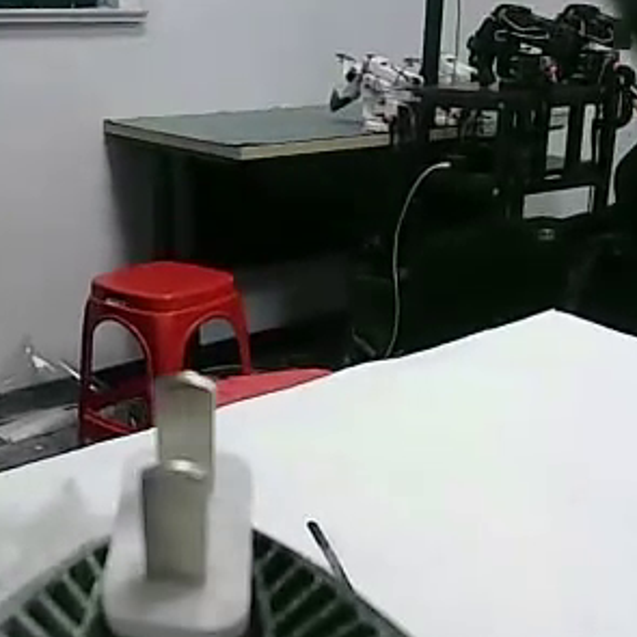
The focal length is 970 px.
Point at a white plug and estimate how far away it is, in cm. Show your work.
Location: (175, 590)
Endpoints: (110, 558), (252, 570)
Size in the image = sqrt((252 - 110)^2 + (570 - 558)^2) = 143 px
Real size ≈ 1.6 cm
Distance = focal length * real size / size in the image = 970 * 1.6 / 143 = 10.9 cm
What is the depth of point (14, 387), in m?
2.455
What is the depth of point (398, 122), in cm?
210.6
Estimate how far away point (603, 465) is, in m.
0.495
